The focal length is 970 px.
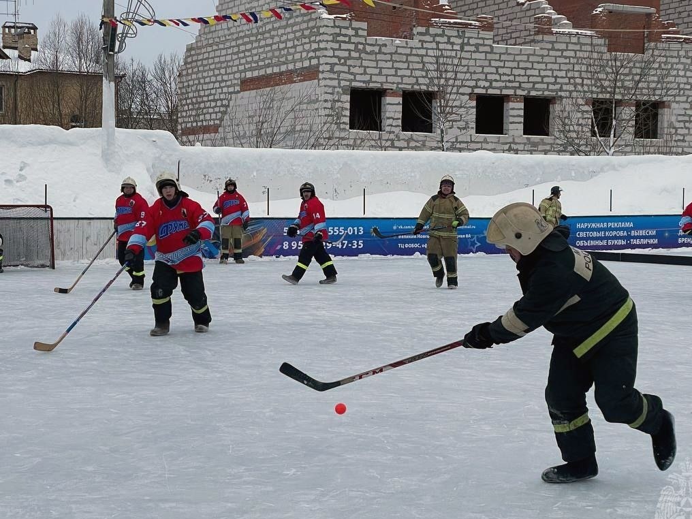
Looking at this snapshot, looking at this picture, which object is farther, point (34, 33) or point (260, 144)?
point (34, 33)

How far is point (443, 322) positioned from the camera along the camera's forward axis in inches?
351

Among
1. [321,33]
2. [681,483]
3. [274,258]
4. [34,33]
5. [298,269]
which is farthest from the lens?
[34,33]

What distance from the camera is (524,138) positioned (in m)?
26.0

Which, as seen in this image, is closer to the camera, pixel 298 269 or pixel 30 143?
pixel 298 269

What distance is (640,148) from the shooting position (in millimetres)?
27294

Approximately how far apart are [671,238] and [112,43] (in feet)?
39.2

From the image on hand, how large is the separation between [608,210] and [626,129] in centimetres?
511

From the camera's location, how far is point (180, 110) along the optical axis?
97.4ft

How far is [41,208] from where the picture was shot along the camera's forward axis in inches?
594

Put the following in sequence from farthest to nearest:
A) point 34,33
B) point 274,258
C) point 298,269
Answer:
1. point 34,33
2. point 274,258
3. point 298,269

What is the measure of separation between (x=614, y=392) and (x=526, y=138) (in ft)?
75.4

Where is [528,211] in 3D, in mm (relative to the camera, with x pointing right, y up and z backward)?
(682, 180, -3625)

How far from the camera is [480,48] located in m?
25.0

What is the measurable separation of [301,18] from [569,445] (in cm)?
2118

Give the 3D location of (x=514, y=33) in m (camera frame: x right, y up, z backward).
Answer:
(4.69, 6.28, -26.94)

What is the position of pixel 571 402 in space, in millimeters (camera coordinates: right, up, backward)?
(897, -568, -3857)

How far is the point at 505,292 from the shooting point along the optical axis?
11.6 metres

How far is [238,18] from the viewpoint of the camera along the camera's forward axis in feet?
59.5

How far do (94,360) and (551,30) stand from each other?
21.3 meters

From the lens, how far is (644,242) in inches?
788

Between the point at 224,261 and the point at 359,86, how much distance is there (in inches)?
353

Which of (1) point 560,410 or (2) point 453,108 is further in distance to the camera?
(2) point 453,108
